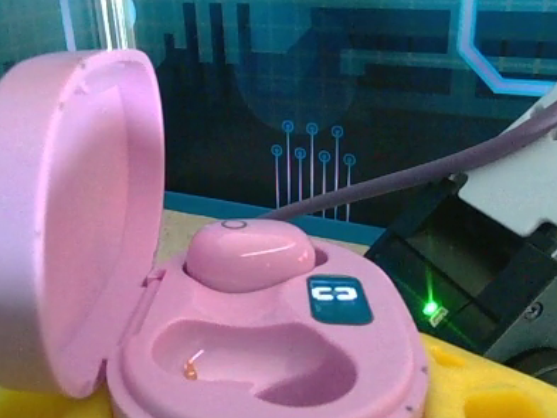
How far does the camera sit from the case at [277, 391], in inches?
About 2.6 inches.
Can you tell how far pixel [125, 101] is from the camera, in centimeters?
About 8.5 centimeters.
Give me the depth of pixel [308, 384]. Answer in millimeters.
About 66 millimeters.
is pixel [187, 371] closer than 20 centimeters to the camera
Yep.
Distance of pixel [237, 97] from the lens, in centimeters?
About 79.3 centimeters.
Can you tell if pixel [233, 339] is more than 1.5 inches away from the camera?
Yep.
